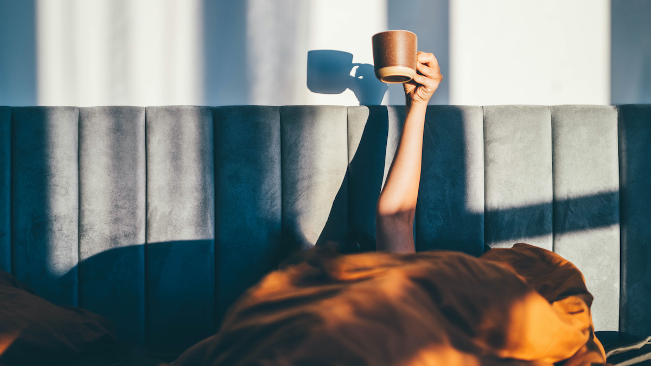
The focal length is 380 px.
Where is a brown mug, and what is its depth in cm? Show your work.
Location: (394, 56)
Edge pixels: (394, 83), (395, 31)
Size in pixels = √((395 - 394)² + (83 - 31)²) = 52 px
True size ≈ 9.5 cm
Depth = focal length · true size / size in pixels = 380 · 9.5 / 52 = 69.4 cm
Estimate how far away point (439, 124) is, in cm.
81.8
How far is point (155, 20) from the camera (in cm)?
87.3
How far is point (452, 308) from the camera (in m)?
0.449
